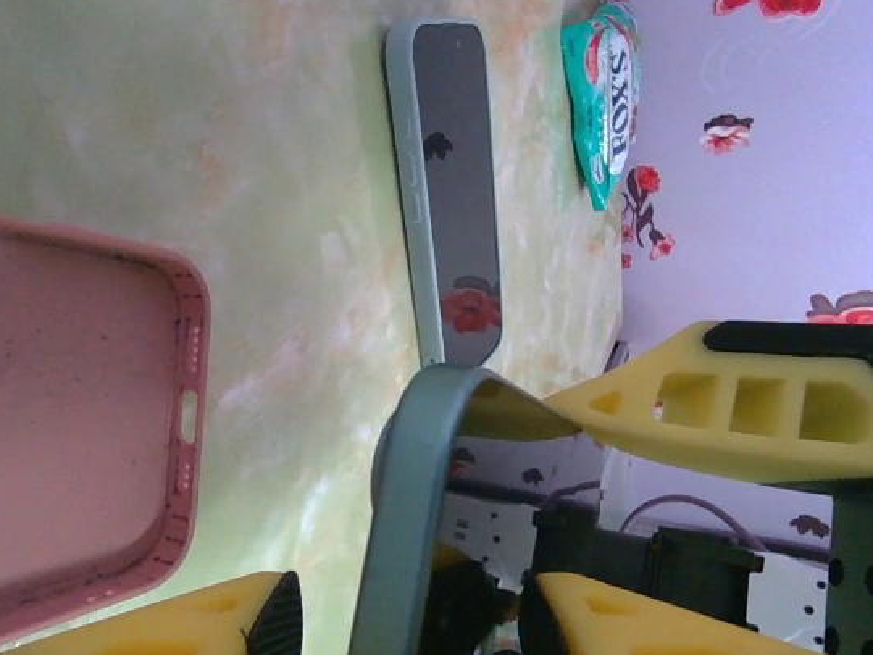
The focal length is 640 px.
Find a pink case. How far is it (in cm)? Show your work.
Position in the image: (47, 344)
Edges: (48, 226), (48, 625)
Size in pixels = 625 - 226 = 399 px
Real size ≈ 7.5 cm
Depth = focal length × real size / size in pixels = 640 × 7.5 / 399 = 12.0 cm
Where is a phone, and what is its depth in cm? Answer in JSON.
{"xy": [434, 58], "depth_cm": 23.2}
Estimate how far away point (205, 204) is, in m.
0.156
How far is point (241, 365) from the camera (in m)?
0.172
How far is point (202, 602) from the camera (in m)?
0.078
